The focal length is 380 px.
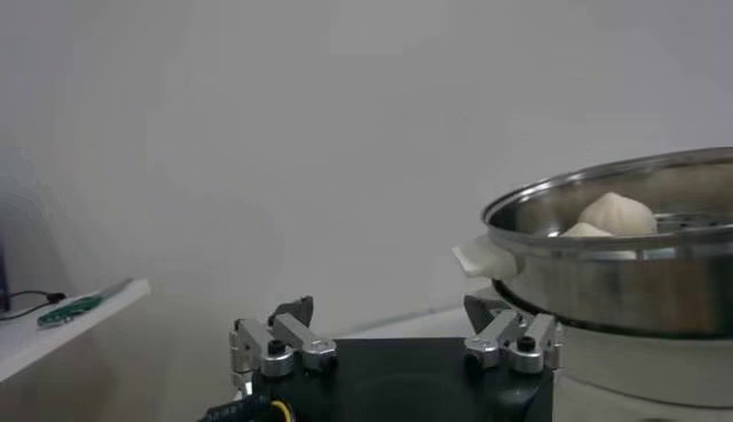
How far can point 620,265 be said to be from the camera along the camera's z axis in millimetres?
252

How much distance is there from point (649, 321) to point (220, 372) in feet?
2.417

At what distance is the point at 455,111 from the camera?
64.0cm

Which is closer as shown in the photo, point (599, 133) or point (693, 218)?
point (693, 218)

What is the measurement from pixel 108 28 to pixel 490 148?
0.684m

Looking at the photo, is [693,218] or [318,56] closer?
[693,218]

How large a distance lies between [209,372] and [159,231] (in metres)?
0.296

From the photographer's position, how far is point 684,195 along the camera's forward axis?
1.438 feet

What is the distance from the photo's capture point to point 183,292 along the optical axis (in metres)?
0.719

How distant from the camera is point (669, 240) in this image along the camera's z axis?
23.3 centimetres

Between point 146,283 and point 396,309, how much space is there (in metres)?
0.429

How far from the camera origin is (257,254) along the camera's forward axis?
0.699 m

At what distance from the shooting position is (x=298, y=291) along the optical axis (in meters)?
0.709

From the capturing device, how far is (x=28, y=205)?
697 mm

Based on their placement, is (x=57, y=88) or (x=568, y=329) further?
(x=57, y=88)

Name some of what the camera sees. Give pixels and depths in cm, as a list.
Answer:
- bun [619, 211]: 40.8 cm
- steamer [619, 270]: 25.4 cm

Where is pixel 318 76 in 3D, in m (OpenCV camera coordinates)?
(-0.087, -0.234, 0.637)

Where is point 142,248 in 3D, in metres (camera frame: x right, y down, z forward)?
(-0.430, 0.063, 0.705)
